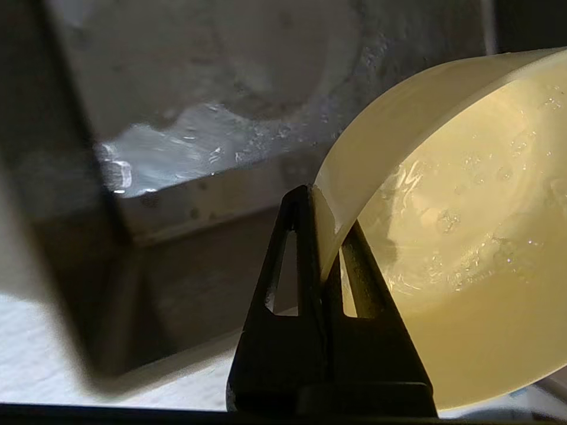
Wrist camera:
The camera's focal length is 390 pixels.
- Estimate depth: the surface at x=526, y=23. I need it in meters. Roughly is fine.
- 0.42m.
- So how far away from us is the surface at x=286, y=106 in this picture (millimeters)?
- 432mm.
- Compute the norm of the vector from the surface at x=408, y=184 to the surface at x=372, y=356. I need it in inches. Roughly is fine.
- 4in.
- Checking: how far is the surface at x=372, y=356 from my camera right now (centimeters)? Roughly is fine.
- 8cm.
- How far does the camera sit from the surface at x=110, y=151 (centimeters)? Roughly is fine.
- 37cm.
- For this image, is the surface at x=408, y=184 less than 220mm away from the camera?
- Yes.
